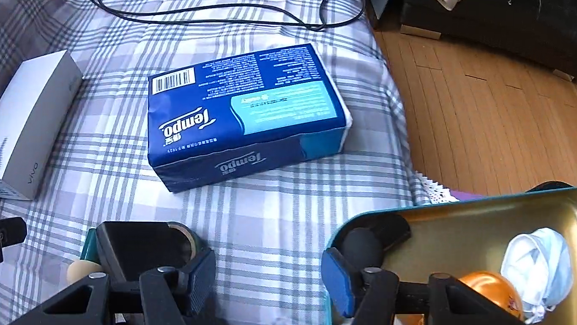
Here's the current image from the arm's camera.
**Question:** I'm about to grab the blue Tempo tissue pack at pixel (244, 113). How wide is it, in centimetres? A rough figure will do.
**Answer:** about 10 centimetres

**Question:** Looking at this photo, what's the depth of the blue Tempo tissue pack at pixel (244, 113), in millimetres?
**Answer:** about 236 millimetres

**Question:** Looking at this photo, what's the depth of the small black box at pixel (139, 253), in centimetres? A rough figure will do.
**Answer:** about 19 centimetres

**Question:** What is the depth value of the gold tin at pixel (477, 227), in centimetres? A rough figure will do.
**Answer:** about 24 centimetres

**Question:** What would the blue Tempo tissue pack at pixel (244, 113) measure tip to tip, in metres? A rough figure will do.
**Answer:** about 0.16 metres

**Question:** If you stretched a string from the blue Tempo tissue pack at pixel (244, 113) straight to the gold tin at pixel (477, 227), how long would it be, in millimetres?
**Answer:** about 225 millimetres

